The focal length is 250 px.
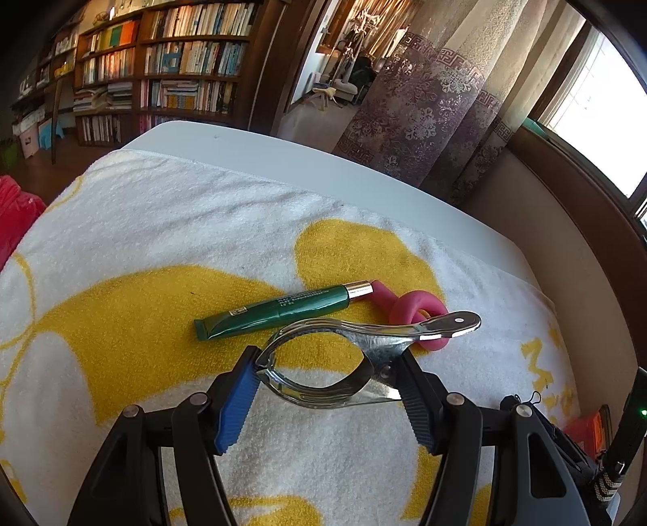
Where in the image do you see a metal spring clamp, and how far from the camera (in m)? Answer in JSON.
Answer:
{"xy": [364, 336], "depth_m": 0.103}

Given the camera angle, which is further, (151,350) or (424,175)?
(424,175)

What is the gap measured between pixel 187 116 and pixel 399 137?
129.0cm

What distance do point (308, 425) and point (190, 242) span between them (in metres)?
0.154

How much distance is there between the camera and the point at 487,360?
20.1 cm

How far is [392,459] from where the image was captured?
0.124m

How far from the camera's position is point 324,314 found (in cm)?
16.7

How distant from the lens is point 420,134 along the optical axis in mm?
488

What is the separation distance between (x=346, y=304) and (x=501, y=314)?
0.221 meters

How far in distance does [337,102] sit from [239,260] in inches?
150.86

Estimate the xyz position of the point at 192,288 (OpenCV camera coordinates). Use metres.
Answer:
(-0.090, 0.002, 0.149)

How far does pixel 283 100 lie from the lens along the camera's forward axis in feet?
4.129

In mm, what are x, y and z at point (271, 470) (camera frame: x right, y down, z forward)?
(-29, 98, 102)

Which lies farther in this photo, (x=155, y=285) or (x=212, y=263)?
(x=212, y=263)

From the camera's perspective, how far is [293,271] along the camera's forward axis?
18.7 cm

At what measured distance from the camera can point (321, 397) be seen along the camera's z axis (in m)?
0.105

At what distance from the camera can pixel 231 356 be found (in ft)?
0.440

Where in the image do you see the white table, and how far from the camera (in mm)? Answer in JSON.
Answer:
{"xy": [283, 162], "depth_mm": 292}

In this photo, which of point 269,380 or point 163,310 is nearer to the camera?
point 269,380

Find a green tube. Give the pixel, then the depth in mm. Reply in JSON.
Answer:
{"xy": [279, 312], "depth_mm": 147}
